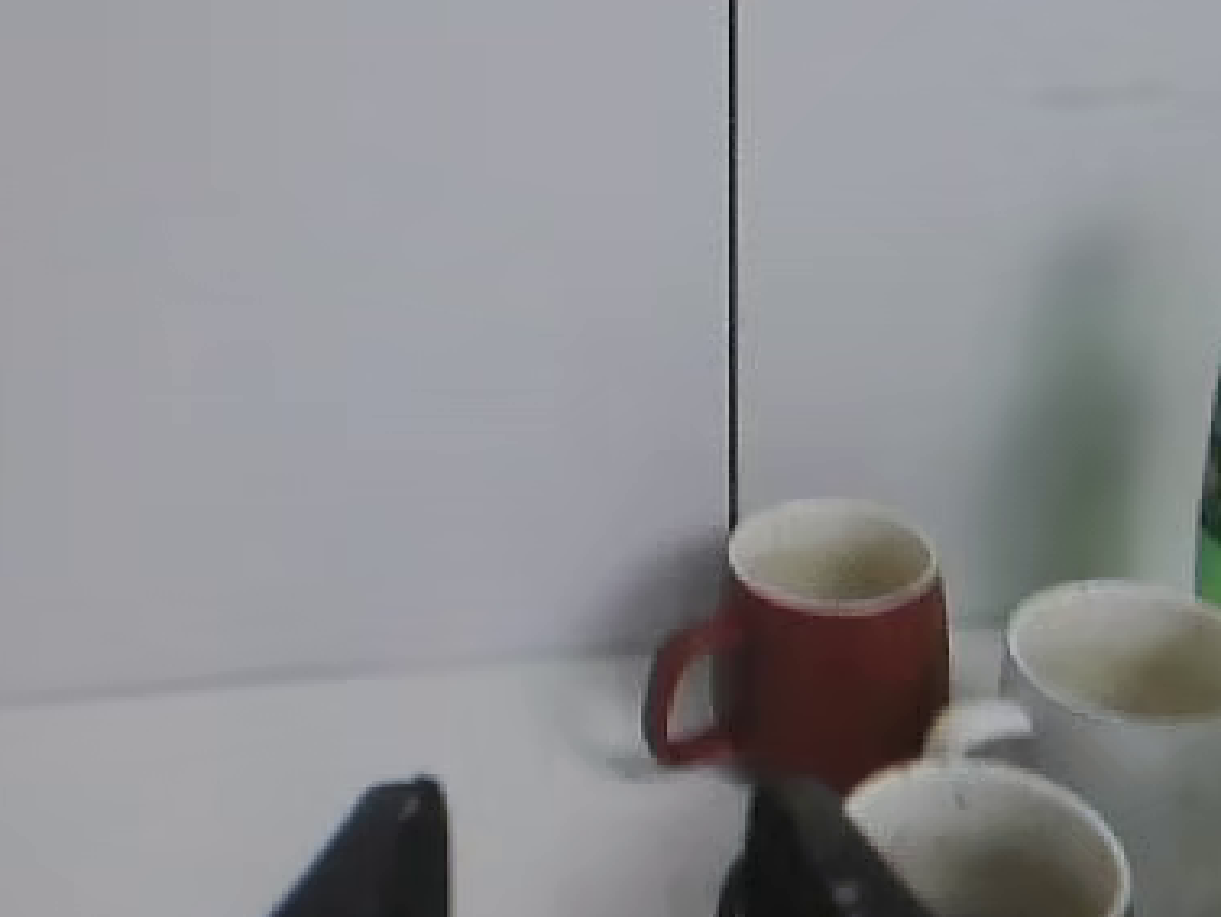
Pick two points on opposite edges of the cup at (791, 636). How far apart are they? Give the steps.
Actual size ≈ 9.1 cm
Endpoints: (702, 623), (945, 660)
Size in pixels = sqrt((945 - 702)^2 + (660 - 623)^2) = 246 px
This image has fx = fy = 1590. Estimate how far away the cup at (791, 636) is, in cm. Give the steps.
Distance = focal length * actual size / size in pixels = 1590 * 9.1 / 246 = 58.8 cm
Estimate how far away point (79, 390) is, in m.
0.619
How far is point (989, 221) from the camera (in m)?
0.622
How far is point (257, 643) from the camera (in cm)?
67.6
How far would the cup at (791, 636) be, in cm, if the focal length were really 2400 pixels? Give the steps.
Distance = focal length * actual size / size in pixels = 2400 * 9.1 / 246 = 88.8 cm
